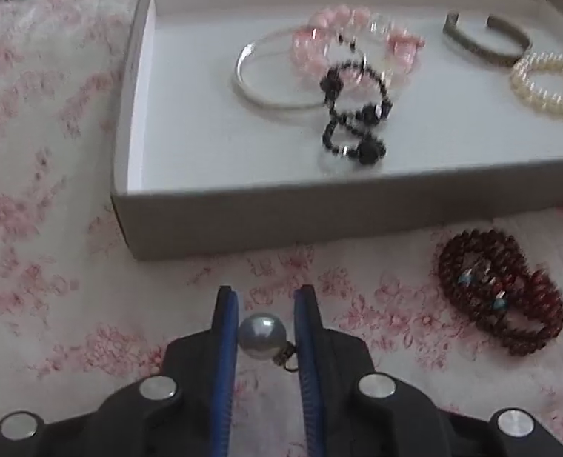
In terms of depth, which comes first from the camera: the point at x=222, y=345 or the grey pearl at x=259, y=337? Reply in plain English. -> The point at x=222, y=345, it seems.
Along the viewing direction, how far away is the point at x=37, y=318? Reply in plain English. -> Somewhere near 0.142 meters.
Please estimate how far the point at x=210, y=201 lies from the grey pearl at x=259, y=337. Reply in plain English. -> It's about 0.046 meters.
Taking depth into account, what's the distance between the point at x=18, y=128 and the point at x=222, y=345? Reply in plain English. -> It's about 0.184 meters.
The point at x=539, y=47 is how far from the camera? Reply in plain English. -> Depth: 0.283 meters.
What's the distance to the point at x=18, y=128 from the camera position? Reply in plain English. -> It's roughly 0.204 meters from the lens.
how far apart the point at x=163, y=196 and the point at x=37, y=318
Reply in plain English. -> Looks like 0.066 meters.
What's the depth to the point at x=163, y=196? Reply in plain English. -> 0.134 meters or so.
